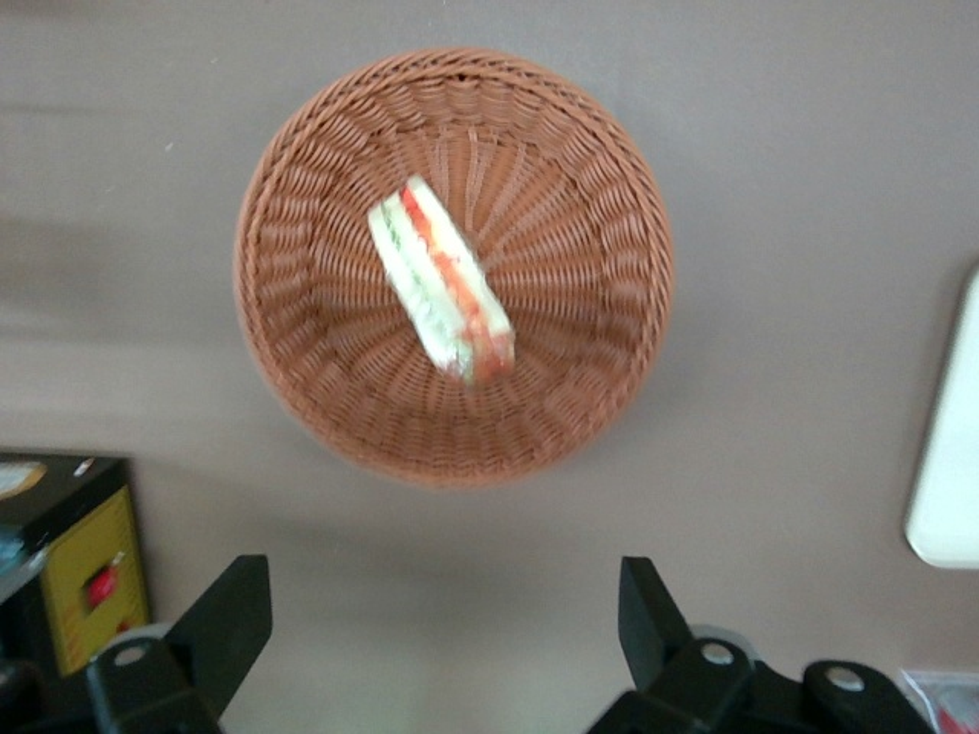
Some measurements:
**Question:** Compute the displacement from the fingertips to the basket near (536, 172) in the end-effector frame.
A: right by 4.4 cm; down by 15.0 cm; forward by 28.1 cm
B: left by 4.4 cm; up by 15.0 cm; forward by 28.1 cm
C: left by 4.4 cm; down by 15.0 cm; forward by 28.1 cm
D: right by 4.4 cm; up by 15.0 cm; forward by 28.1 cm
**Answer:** D

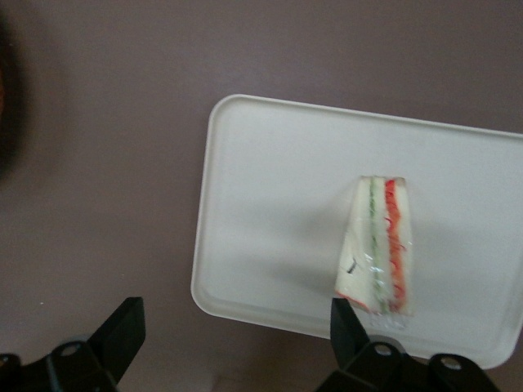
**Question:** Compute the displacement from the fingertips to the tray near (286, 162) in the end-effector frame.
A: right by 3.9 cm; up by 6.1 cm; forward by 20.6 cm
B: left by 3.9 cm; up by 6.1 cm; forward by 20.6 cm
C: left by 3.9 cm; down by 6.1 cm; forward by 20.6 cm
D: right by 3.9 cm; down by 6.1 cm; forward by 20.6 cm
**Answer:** A

